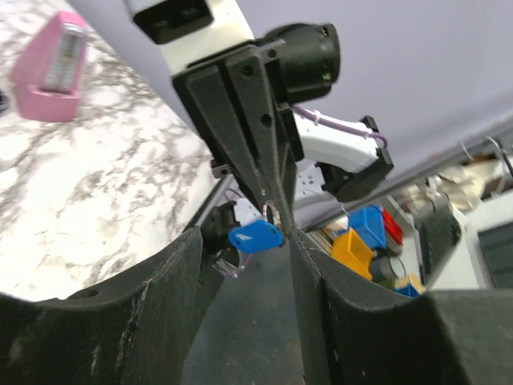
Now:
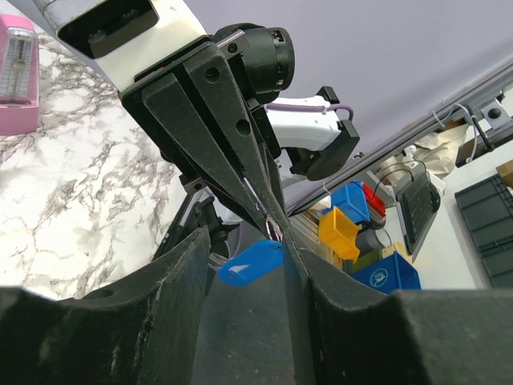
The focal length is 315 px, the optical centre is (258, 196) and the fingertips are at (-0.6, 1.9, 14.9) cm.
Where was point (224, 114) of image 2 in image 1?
[251, 106]
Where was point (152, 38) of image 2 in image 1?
[206, 35]
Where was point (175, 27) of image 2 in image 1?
[226, 30]
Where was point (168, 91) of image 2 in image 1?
[209, 79]
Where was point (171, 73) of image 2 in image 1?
[214, 65]
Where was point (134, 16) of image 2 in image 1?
[194, 15]
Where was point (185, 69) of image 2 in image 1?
[226, 63]
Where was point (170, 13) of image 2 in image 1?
[224, 17]
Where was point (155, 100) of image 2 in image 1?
[197, 85]
